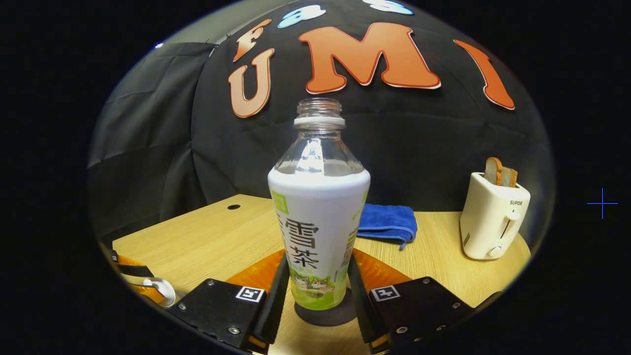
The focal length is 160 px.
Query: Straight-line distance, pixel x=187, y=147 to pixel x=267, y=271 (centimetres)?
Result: approx 89.6 cm
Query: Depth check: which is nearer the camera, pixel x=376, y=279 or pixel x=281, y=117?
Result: It looks like pixel x=376, y=279 is nearer.
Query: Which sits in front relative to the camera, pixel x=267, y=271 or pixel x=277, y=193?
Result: Should be pixel x=277, y=193.
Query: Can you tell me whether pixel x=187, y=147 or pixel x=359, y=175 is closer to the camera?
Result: Pixel x=359, y=175.
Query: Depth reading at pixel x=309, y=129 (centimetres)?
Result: That's 8.0 cm.
